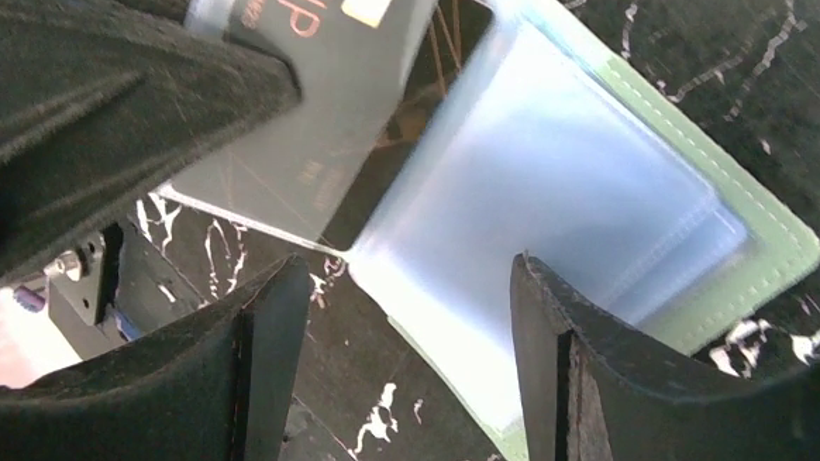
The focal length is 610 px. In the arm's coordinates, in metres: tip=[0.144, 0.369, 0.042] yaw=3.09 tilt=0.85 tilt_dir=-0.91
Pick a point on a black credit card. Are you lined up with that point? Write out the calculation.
Black credit card: pixel (376, 31)
Spot straight below the gripper: (454, 244)
Error right in the image ≈ -0.009 m
Error up in the image ≈ 0.056 m
Image right, in the arm's axes = (cos(yaw), sin(yaw)) = (cos(3.09), sin(3.09)) = (-0.999, 0.052)
Image up, in the arm's axes = (-sin(yaw), cos(yaw)) = (-0.052, -0.999)
Move = error right × image right + error up × image up = -0.009 × (-0.999, 0.052) + 0.056 × (-0.052, -0.999) = (0.006, -0.056) m
Goal = tip + move = (0.144, 0.369) + (0.006, -0.056) = (0.150, 0.313) m
Length of the move = √(0.006² + (-0.056)²) = 0.056 m
Lined up (within 0.02 m)? 0.056 ≥ 0.02, so no
